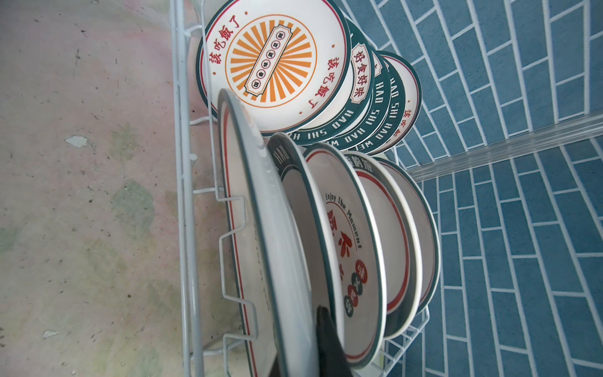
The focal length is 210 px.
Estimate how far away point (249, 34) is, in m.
0.255
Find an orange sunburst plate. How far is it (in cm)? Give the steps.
Pixel: (274, 62)
Edges: (197, 67), (346, 67)
Span in the image = 346 − 197 = 149 px
True span ≈ 17.0 cm
Distance = focal length × true span ÷ span in the image = 210 × 17.0 ÷ 149 = 24.0 cm
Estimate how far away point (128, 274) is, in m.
0.186
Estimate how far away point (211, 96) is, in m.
0.246
